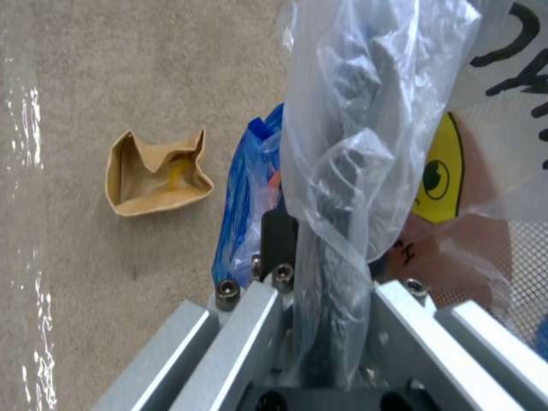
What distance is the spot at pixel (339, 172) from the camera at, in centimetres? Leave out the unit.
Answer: 7.9
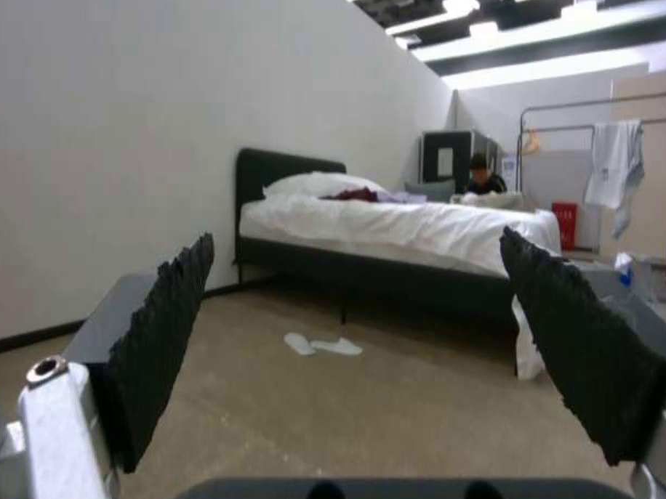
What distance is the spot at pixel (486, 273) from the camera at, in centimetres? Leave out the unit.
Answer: 159.7
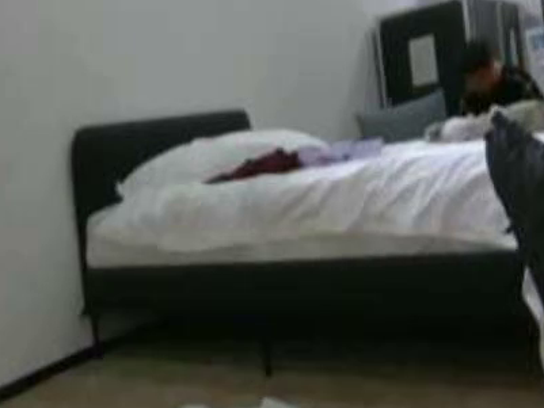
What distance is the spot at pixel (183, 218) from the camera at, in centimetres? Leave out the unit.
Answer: 259.8
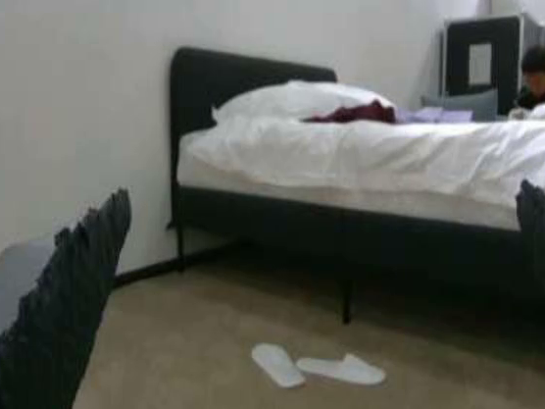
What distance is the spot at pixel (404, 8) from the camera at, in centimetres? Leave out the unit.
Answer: 410.0
